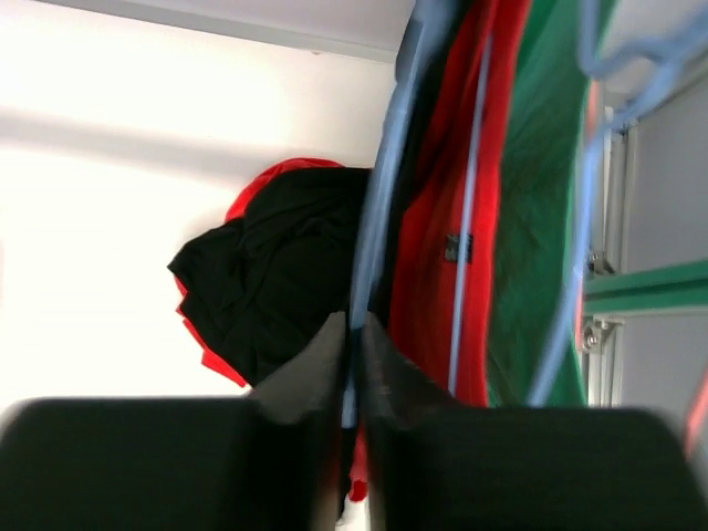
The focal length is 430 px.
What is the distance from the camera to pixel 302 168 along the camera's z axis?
0.50 meters

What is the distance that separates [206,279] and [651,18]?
563mm

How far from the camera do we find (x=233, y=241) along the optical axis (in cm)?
47.1

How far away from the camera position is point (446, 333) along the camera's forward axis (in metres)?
0.23

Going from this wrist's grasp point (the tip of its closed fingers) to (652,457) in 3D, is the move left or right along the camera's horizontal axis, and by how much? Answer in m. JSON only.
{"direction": "right", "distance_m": 0.023}

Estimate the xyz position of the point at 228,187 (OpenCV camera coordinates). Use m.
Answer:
(-0.154, -0.102, 0.525)

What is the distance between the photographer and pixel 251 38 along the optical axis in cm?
55.8

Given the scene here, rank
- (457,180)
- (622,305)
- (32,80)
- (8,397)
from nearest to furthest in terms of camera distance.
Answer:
(457,180) → (622,305) → (8,397) → (32,80)

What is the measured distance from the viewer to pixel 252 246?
17.95 inches

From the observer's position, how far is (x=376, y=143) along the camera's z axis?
546 mm

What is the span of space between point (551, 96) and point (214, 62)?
17.51 inches

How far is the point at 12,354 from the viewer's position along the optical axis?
48.1 cm

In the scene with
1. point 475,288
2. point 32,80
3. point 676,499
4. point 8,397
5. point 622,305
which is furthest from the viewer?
point 32,80

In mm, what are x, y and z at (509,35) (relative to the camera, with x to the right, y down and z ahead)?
(79, -120, 219)

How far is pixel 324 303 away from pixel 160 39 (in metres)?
0.41

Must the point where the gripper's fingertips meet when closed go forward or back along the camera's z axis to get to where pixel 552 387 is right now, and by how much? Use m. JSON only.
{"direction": "forward", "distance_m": 0.082}

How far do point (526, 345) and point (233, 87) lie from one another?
0.47 metres

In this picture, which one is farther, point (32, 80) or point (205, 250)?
point (32, 80)

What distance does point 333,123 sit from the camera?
1.791ft

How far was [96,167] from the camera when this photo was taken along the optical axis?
1.700 ft

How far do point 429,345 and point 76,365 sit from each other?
434mm

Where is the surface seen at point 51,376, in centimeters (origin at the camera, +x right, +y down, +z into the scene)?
(-34.2, 11.9, 48.1)

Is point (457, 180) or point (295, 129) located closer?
point (457, 180)

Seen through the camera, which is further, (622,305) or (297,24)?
(297,24)

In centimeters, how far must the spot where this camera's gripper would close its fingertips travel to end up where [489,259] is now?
10.6

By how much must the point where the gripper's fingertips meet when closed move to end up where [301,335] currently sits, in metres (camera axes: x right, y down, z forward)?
(-0.053, 0.048, 0.291)

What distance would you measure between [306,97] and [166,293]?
0.30m
